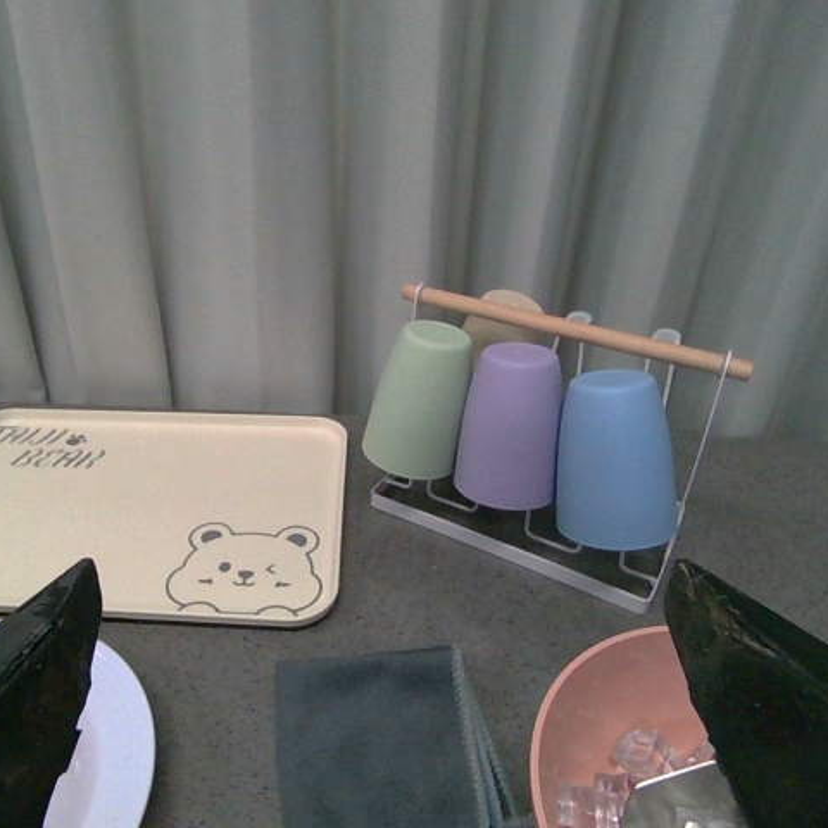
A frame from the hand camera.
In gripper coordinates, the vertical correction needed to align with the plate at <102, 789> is 11.0in down.
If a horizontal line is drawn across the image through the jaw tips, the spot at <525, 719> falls below it.
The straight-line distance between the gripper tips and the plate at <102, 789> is 13.2in.
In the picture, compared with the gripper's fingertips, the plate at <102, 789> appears lower.
